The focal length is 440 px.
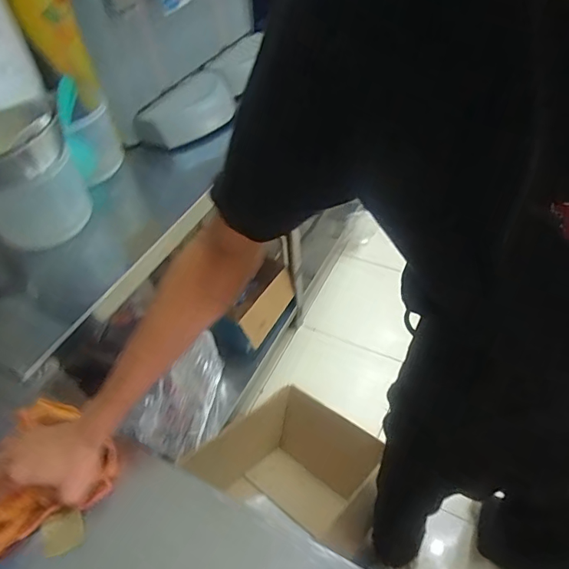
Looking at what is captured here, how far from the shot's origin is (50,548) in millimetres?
448

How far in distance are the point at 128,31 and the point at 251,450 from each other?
0.988m

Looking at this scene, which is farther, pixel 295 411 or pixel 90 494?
pixel 295 411

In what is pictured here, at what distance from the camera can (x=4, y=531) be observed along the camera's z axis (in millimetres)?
448

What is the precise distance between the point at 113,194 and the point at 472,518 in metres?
1.163

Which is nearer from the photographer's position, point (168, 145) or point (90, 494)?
point (90, 494)

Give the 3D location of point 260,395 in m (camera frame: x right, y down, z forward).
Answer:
(-0.078, 0.358, 1.435)

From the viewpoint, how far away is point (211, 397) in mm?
1219

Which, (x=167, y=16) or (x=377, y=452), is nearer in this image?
(x=167, y=16)

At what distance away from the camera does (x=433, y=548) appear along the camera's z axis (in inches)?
43.37

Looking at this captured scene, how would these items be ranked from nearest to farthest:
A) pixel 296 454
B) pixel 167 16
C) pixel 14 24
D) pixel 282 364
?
pixel 14 24
pixel 167 16
pixel 296 454
pixel 282 364

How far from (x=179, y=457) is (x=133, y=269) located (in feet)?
1.759

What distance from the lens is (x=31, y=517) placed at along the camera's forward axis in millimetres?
462

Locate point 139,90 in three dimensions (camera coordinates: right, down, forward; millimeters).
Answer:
(-281, -378, 865)

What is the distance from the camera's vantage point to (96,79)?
811 millimetres

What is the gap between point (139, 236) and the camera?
0.900m

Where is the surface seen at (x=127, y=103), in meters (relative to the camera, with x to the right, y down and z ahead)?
(-0.298, -0.345, 0.845)

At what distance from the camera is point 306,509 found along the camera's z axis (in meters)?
1.103

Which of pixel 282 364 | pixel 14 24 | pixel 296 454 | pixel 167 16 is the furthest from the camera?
pixel 282 364

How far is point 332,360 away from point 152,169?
37.77 inches

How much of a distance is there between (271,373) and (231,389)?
17.5 centimetres

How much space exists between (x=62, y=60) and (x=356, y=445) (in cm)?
118.8

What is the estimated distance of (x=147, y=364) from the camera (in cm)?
44.1
